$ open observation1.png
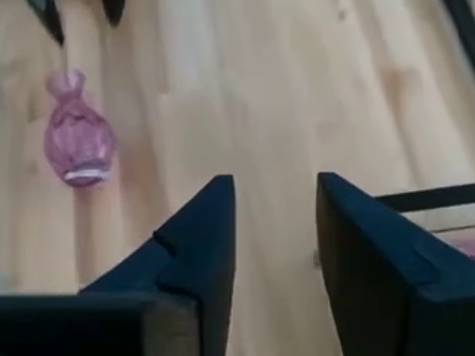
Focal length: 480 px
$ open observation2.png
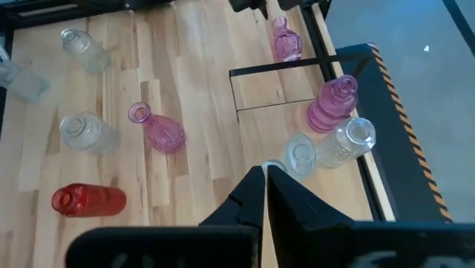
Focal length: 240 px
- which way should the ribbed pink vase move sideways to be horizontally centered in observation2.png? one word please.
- left
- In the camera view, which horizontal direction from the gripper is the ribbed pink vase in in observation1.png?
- left
